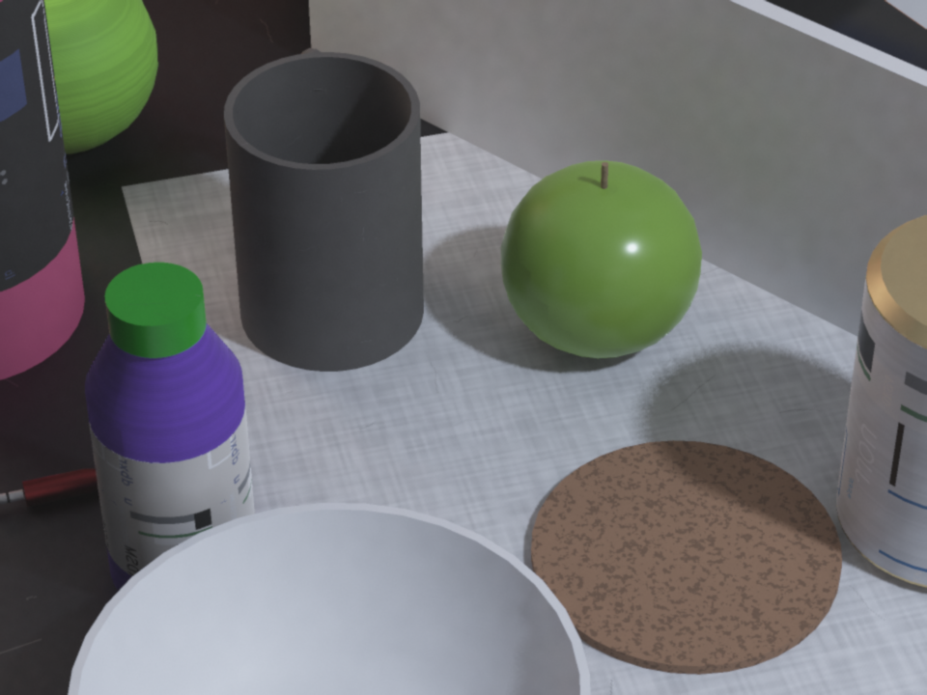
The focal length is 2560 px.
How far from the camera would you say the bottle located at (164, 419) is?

Roughly 78.6 cm.

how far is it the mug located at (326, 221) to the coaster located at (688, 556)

roughly 16.9 cm

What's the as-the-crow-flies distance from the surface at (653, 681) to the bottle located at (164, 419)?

The distance is about 17.8 cm.

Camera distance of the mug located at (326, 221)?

The mug located at (326, 221) sits about 88.5 cm away.

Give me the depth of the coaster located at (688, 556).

85.7 cm or so.

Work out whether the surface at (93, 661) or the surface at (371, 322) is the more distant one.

The surface at (371, 322) lies farther out.

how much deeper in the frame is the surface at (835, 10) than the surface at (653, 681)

Approximately 26.1 cm.

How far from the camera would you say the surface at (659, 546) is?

Roughly 86.0 cm from the viewpoint.

